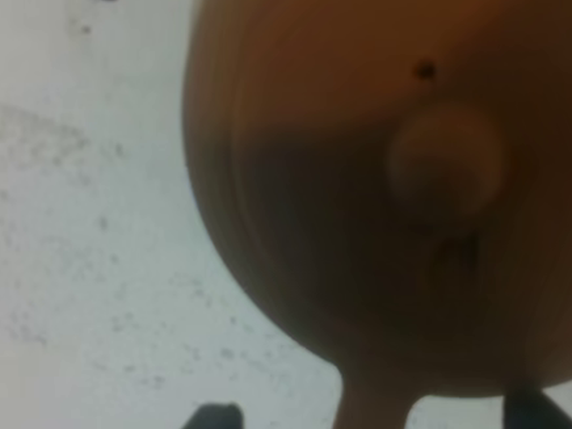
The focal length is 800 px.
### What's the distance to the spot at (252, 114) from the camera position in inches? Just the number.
4.6

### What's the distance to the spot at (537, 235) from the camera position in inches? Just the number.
4.2

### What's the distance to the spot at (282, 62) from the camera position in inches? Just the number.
4.4

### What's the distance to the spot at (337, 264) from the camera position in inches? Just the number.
4.5

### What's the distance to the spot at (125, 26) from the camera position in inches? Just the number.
7.3

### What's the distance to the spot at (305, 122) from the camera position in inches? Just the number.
4.4

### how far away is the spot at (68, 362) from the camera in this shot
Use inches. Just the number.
8.6

